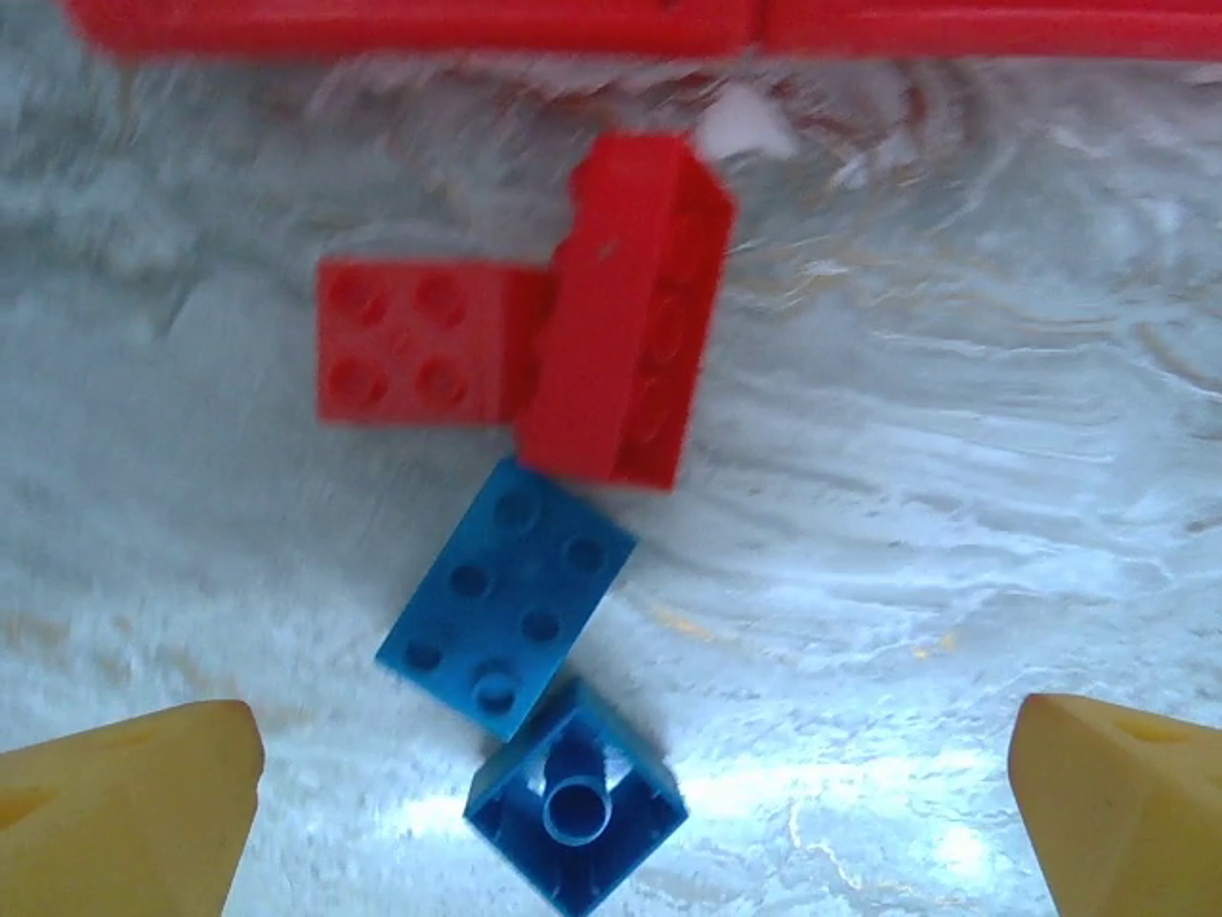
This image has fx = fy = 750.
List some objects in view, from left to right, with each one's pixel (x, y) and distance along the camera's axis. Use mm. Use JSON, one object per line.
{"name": "red toy brick", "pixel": [401, 342], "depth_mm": 143}
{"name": "blue toy brick", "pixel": [510, 593], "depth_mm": 147}
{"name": "blue toy brick", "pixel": [577, 801], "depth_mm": 149}
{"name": "red toy brick", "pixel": [638, 270], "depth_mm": 134}

